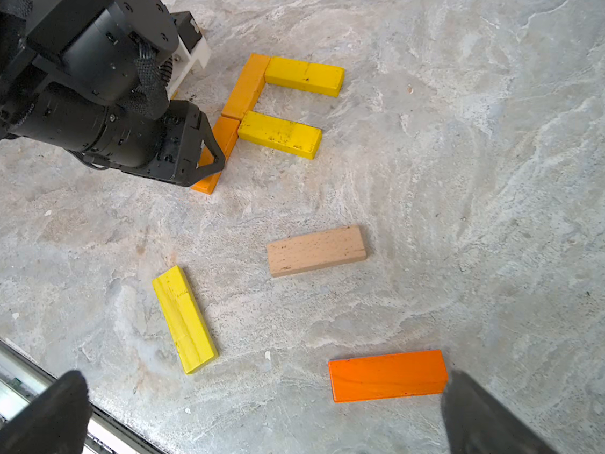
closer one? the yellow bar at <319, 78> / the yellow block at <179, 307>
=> The yellow block
